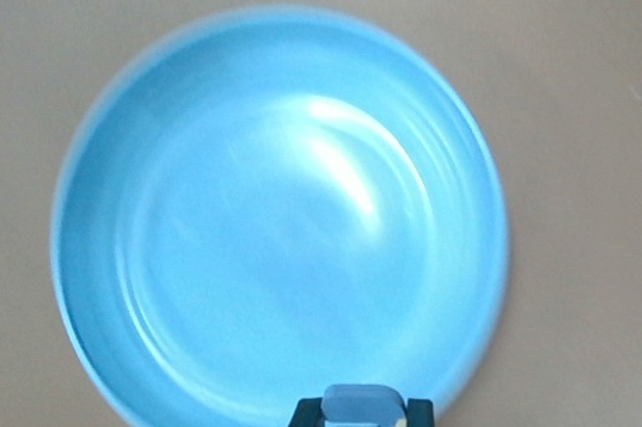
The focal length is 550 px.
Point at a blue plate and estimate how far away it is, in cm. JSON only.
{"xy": [278, 211], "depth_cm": 25.4}
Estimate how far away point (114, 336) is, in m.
0.247
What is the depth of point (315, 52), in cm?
24.7
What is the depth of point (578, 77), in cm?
25.0
